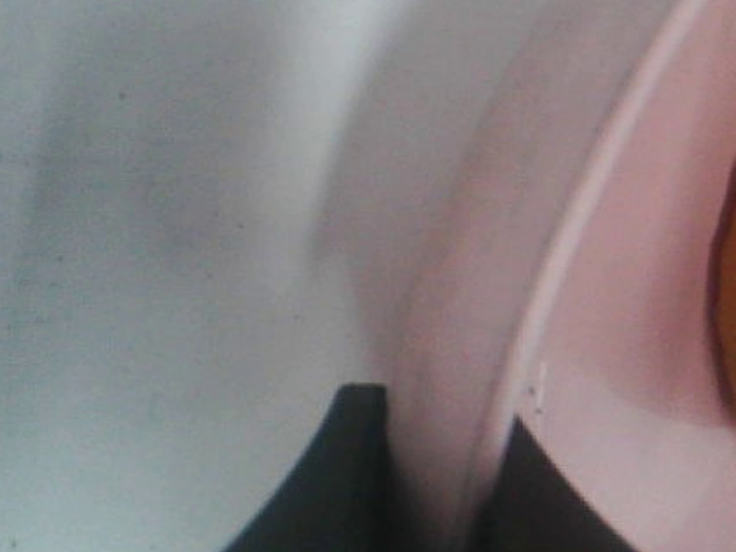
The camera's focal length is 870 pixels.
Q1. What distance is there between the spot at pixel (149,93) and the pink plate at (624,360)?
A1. About 88 mm.

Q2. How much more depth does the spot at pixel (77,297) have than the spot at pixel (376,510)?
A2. About 48 mm.

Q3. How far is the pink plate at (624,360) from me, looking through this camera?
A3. About 142 mm.

